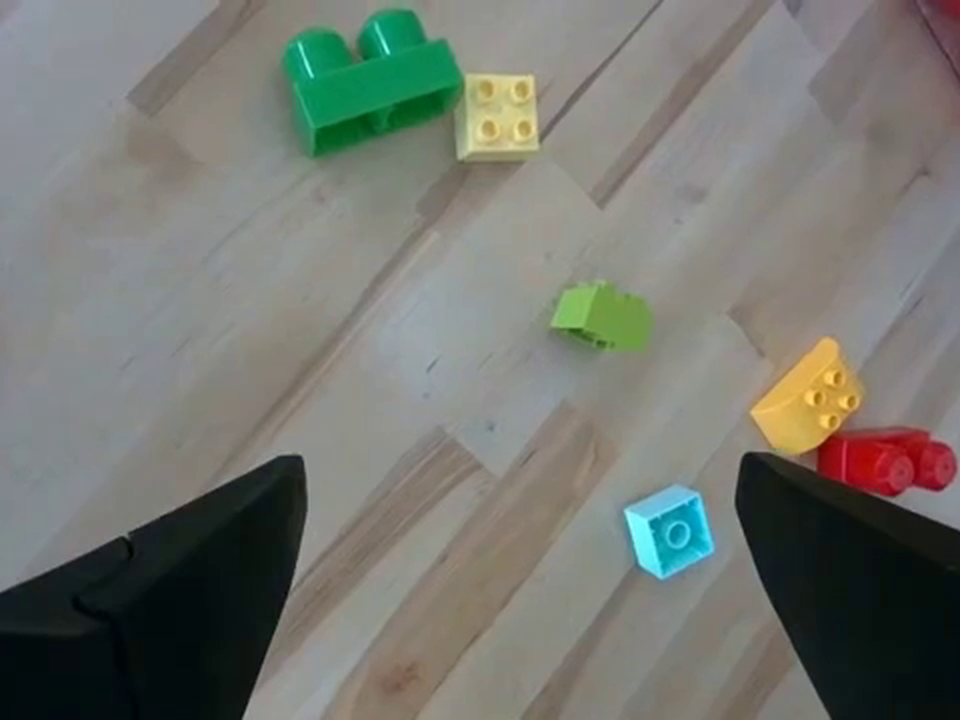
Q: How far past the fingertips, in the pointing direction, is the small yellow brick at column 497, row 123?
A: 19.0 cm
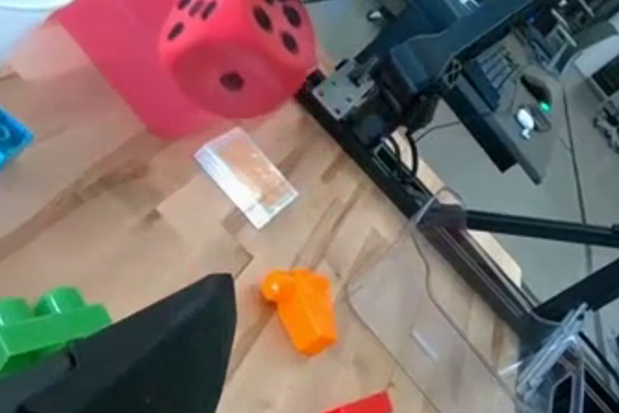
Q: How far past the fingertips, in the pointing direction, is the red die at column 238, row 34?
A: 29.5 cm
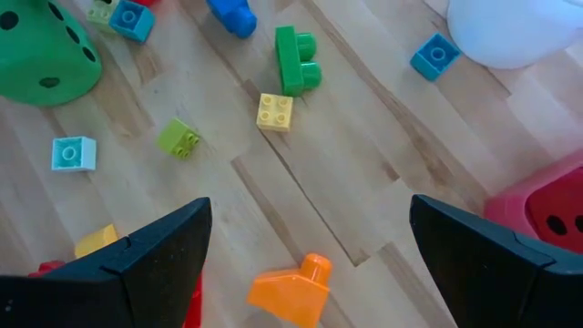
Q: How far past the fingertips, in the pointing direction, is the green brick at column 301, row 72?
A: 20.1 cm
